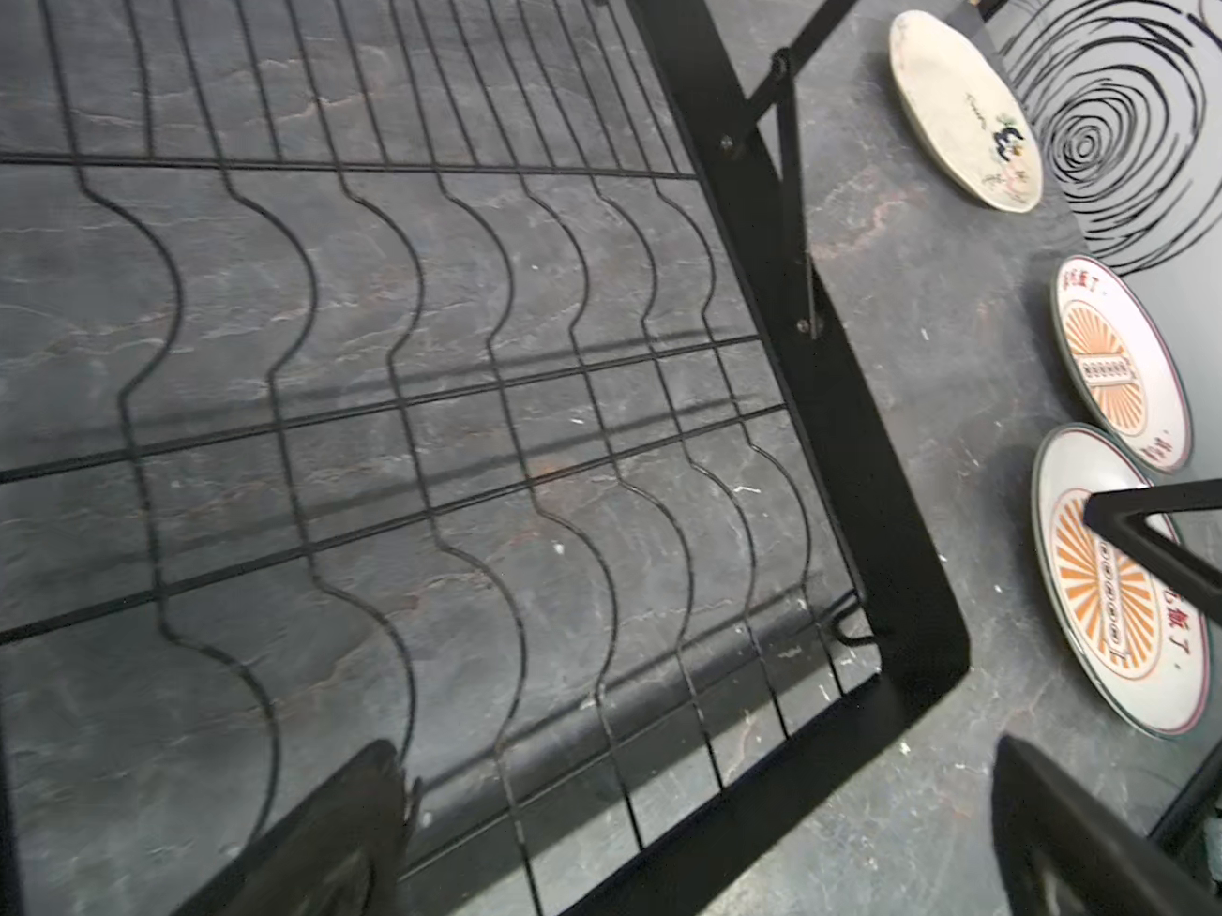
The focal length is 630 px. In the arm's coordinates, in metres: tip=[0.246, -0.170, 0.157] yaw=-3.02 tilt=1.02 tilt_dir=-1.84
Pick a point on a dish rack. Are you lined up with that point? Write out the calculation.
Dish rack: at (361, 428)
Where the gripper would land if it went straight down: (458, 750)
Offset right in the image ≈ -0.049 m
Offset up in the image ≈ 0.098 m
Image right, in the arm's axes = (cos(yaw), sin(yaw)) = (cos(-3.02), sin(-3.02)) = (-0.993, -0.121)
Image up, in the arm's axes = (-sin(yaw), cos(yaw)) = (0.121, -0.993)
Move = offset right * image right + offset up * image up = -0.049 * (-0.993, -0.121) + 0.098 * (0.121, -0.993) = (0.061, -0.091) m
Target = tip + move = (0.246, -0.170) + (0.061, -0.091) = (0.307, -0.261) m
Distance to move = sqrt(0.061^2 + (-0.091)^2) = 0.110 m
Lined up (within 0.02 m)? 0.110 >= 0.02, so no
